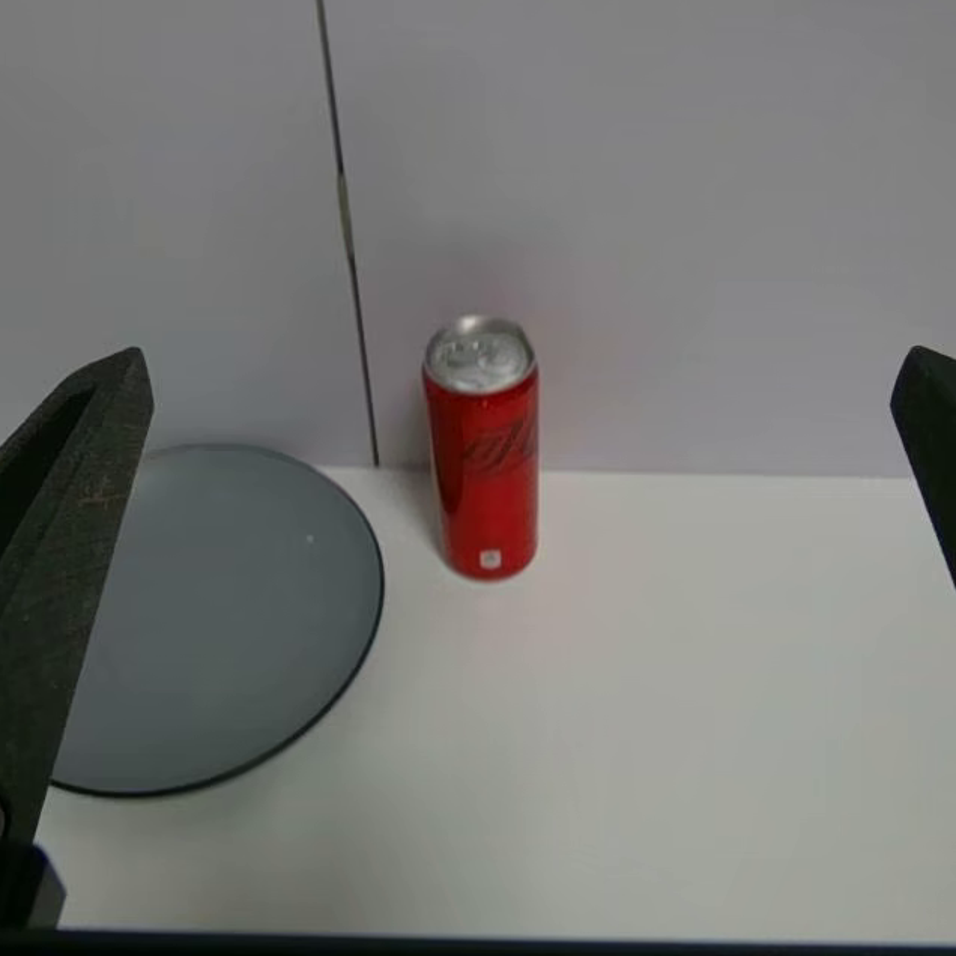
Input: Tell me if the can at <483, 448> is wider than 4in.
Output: nope
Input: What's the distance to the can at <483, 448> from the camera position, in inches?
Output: 19.0in
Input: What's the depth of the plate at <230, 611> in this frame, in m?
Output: 0.551m
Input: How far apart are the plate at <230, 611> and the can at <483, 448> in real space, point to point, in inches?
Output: 7.1in
